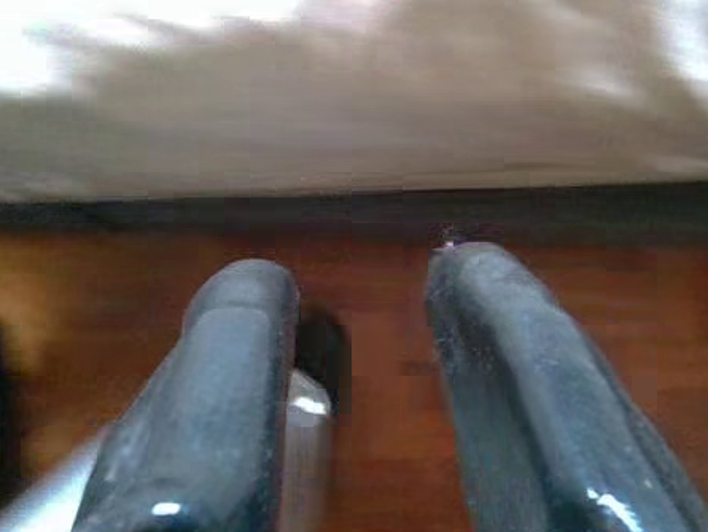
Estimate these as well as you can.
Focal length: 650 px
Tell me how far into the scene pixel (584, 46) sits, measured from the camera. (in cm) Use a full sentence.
Measured from the camera, pixel (584, 46) is 25.7 centimetres away.
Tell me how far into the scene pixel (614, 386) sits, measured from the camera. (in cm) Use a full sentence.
Measured from the camera, pixel (614, 386) is 6.6 centimetres away.
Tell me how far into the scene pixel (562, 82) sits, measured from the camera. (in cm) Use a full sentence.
Measured from the camera, pixel (562, 82) is 26.8 centimetres away.
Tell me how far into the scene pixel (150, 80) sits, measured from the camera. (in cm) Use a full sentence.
Measured from the camera, pixel (150, 80) is 25.5 centimetres away.
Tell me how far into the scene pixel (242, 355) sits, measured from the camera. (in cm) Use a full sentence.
Measured from the camera, pixel (242, 355) is 6.8 centimetres away.
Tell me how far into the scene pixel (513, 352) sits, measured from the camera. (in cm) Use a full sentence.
Measured from the camera, pixel (513, 352) is 6.8 centimetres away.
